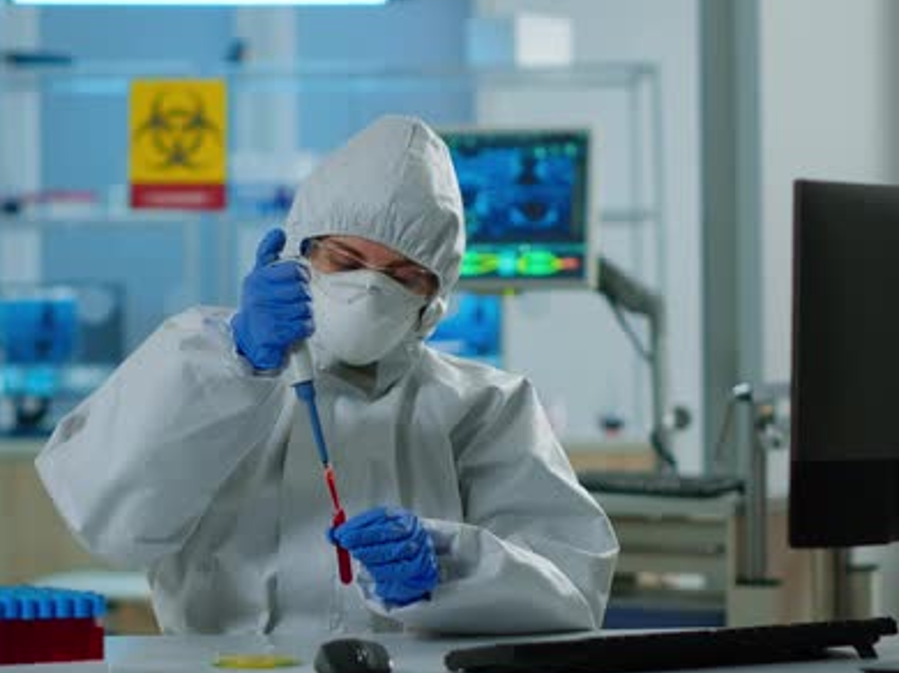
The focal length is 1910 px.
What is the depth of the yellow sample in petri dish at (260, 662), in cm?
176.8
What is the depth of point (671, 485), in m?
3.40
